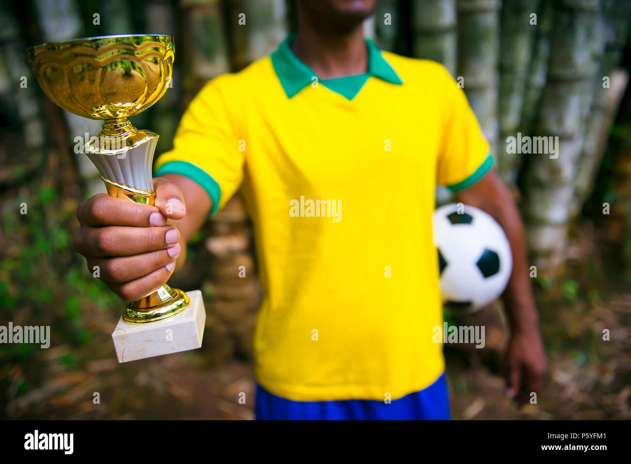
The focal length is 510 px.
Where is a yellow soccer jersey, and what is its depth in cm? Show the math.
Position in the image: (338, 213)
Edges: (290, 36), (365, 397)
Apparent span = √((365 - 290)² + (397 - 36)²) = 369 px
Actual span ≈ 60.2 cm
Distance from the camera = focal length × actual span / apparent span = 510 × 60.2 / 369 = 83.2 cm
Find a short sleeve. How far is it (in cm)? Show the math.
Position in the image: (208, 145)
Edges: (210, 81), (210, 213)
Apparent span = 213 - 81 = 132 px
Actual span ≈ 20.6 cm
Distance from the camera = focal length × actual span / apparent span = 510 × 20.6 / 132 = 79.6 cm
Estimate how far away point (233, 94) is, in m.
0.816
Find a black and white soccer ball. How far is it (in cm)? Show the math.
Position in the image: (470, 256)
Edges: (460, 203), (480, 308)
Apparent span = √((480 - 460)² + (308 - 203)²) = 107 px
Actual span ≈ 21.4 cm
Distance from the camera = focal length × actual span / apparent span = 510 × 21.4 / 107 = 102.0 cm
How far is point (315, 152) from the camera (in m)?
0.796
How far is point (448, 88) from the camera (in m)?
0.897
